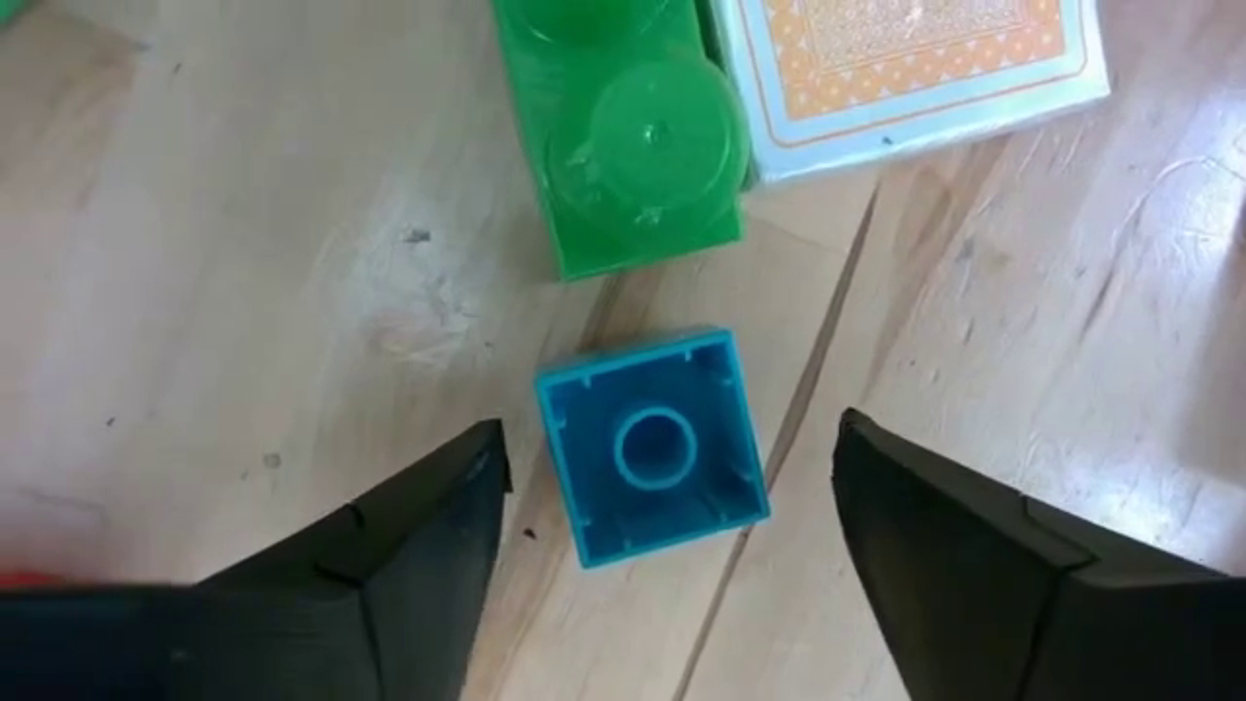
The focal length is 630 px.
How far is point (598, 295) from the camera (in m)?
0.125
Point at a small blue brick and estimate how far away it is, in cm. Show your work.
Position in the image: (643, 405)
Opposite edges: (630, 349), (678, 542)
Size in the image = sqrt((678 - 630)^2 + (542 - 349)^2) = 199 px
Physical size: about 3.4 cm
Depth = focal length * physical size / size in the image = 630 * 3.4 / 199 = 10.8 cm
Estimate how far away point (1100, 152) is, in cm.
13.2
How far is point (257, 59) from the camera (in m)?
0.112
